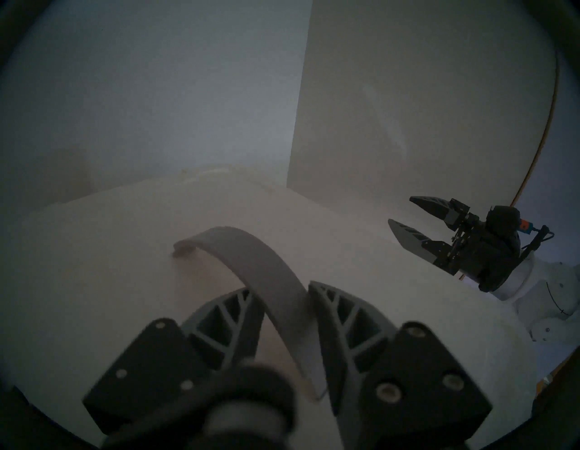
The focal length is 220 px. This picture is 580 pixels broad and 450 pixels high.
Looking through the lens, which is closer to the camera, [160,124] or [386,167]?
[160,124]

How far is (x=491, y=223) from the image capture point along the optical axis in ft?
0.780

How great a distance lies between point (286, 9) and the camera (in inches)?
15.05

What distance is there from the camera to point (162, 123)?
1.088 ft

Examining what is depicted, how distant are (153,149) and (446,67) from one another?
528mm

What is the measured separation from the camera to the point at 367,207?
545mm

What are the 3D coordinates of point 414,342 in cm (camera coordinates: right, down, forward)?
(4.2, 3.9, 6.7)

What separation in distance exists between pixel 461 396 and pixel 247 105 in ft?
1.671

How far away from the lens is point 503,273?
0.747 ft

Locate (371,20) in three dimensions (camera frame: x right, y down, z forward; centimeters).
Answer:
(16.4, -40.4, 36.3)

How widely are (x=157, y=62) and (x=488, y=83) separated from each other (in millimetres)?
534

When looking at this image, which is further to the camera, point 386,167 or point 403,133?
point 386,167

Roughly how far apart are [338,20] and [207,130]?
14.38 inches

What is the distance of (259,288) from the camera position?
105 millimetres

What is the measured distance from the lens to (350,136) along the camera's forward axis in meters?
0.502

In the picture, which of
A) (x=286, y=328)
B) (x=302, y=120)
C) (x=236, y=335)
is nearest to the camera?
(x=236, y=335)

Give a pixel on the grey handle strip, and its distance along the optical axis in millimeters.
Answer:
[251, 247], 120 millimeters

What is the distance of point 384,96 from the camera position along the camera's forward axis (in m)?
0.419
